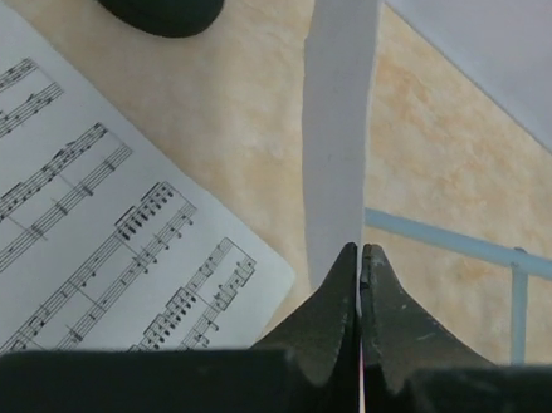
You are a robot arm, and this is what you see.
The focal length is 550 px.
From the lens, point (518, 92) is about 666 millimeters away.
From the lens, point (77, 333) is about 304 millimeters away.
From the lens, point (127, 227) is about 337 millimeters away.
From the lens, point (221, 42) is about 430 millimeters away.
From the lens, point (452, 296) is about 480 millimeters away.
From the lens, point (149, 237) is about 341 millimeters away.
